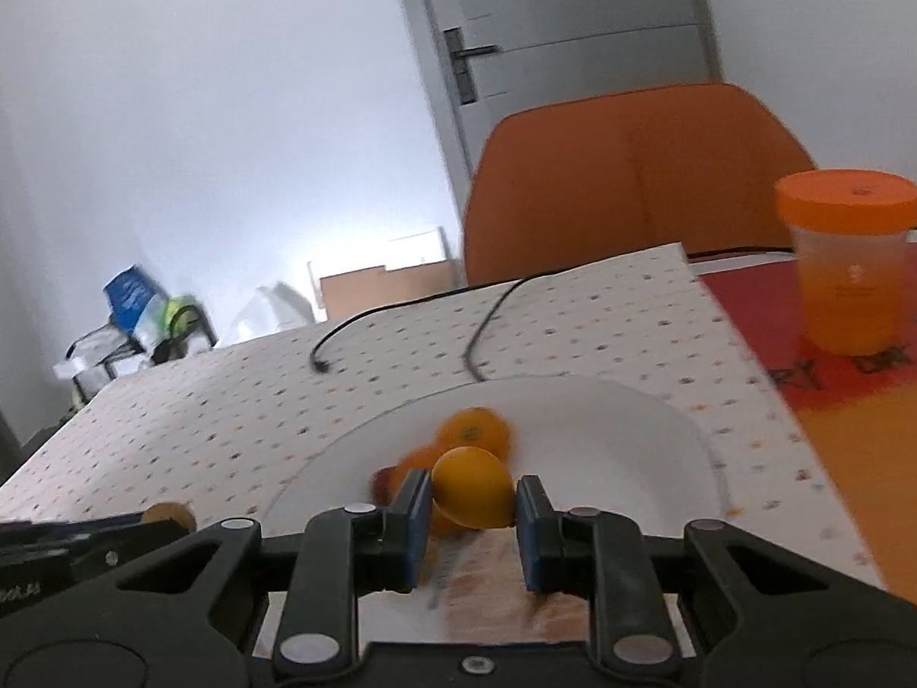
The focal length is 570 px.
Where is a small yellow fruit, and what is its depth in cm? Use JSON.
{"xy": [472, 484], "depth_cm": 13.0}
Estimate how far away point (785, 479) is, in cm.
23.5
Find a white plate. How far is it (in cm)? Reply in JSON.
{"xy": [607, 446], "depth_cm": 26.8}
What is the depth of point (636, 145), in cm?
68.9
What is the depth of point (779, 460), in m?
0.246
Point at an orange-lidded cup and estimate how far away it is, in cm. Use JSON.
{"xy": [848, 219], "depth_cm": 27.0}
